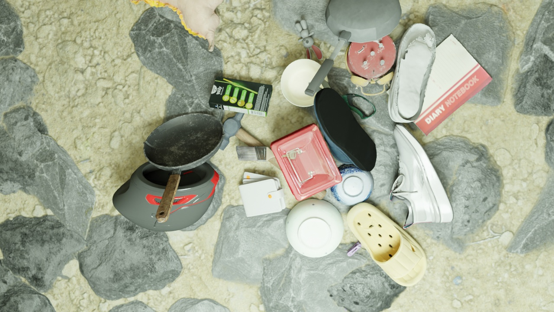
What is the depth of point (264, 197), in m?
1.006
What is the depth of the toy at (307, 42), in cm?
99.9
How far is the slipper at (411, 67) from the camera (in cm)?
94.5
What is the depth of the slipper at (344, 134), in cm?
94.5
